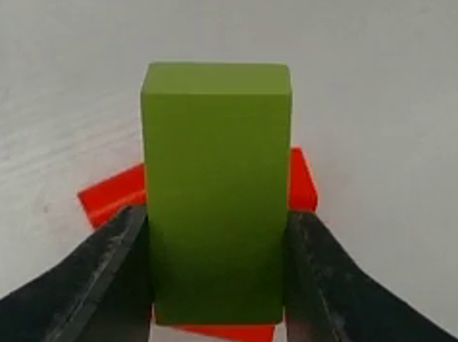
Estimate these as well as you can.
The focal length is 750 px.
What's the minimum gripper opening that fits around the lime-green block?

It's about 24 mm across.

